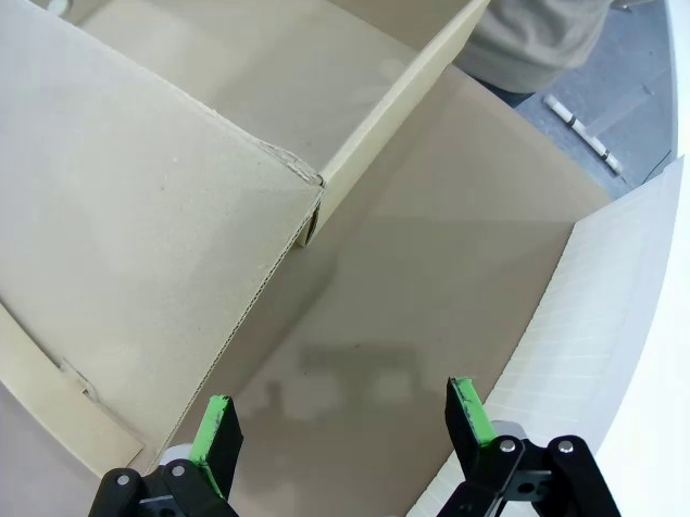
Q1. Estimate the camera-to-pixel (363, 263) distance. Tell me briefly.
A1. Looks like 25.9cm.

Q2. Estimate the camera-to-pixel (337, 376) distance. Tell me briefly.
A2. Looks like 24.7cm.

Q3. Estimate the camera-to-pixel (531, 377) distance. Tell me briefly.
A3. Looks like 20.3cm.

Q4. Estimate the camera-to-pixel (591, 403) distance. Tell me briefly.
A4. Looks like 13.6cm.

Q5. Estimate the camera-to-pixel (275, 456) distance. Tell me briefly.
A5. Looks like 23.7cm.

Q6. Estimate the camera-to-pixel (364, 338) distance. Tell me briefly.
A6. Looks like 25.1cm.

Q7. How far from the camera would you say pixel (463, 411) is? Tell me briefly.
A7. It's about 10.7cm away.

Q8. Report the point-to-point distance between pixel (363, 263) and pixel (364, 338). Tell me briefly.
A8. About 4.9cm apart.

